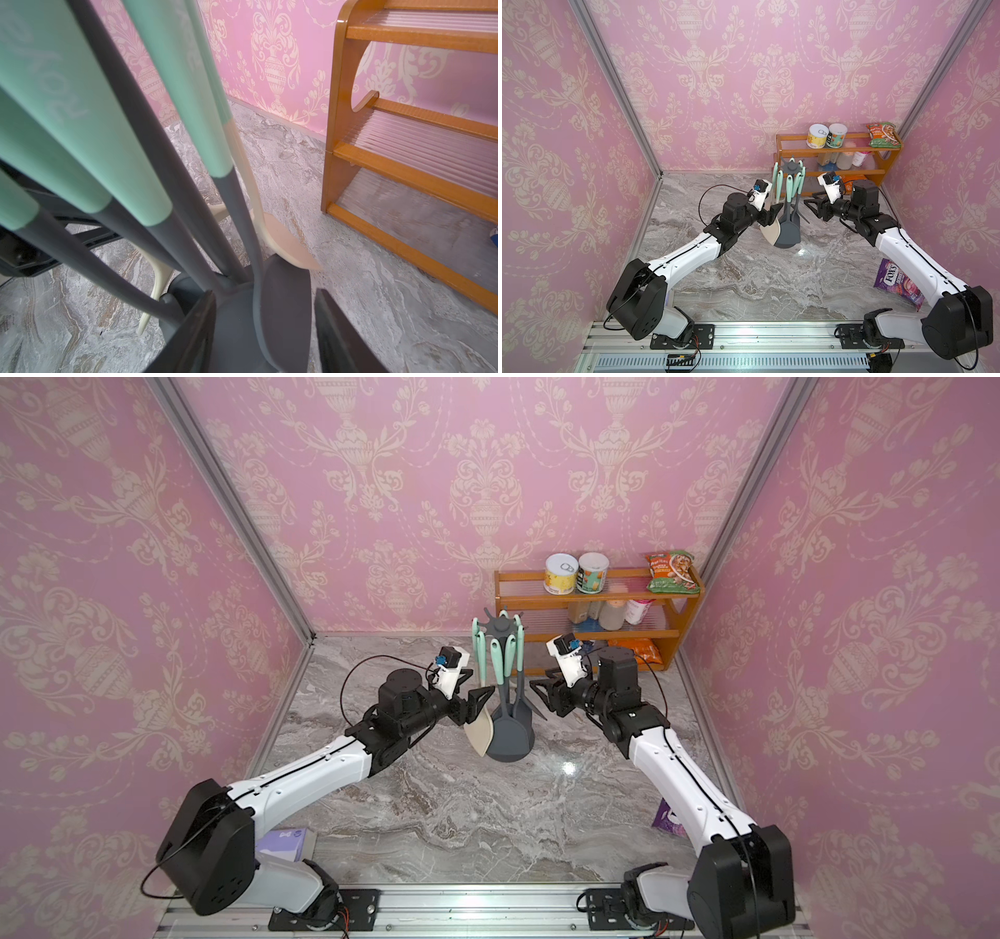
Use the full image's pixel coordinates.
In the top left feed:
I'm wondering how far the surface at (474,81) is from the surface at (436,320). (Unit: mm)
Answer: 323
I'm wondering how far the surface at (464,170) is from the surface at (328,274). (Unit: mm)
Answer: 222
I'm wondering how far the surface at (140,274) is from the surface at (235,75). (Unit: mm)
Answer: 614
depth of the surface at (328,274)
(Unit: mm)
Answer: 334
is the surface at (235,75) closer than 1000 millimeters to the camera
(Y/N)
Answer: Y.
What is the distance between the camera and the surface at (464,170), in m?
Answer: 0.23
